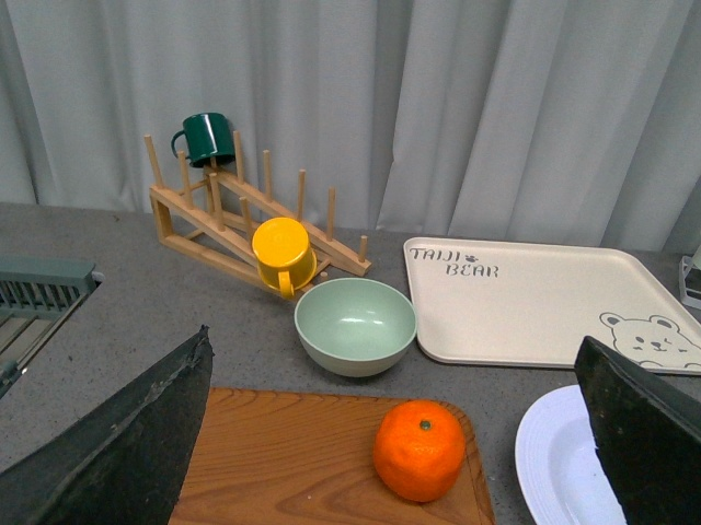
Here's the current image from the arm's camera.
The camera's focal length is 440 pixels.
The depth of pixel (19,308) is 615 mm.
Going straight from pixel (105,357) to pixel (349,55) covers 493 mm.
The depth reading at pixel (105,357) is 483 mm.
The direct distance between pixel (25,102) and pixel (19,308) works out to 331 mm.
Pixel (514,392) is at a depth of 477 mm.
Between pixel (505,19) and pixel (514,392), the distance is 483 mm.
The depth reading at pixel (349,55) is 601 mm.
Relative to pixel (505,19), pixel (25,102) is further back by 103 mm.
